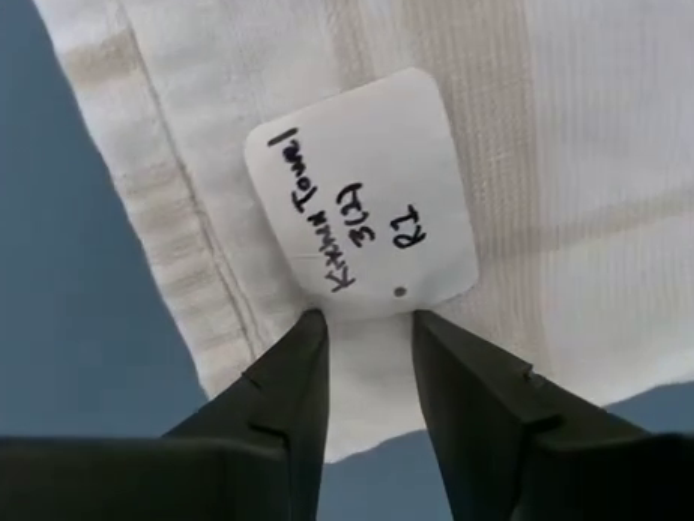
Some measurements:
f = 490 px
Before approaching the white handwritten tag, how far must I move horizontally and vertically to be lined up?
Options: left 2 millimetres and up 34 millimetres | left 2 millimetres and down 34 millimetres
left 2 millimetres and up 34 millimetres
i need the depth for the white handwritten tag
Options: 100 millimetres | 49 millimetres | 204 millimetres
100 millimetres
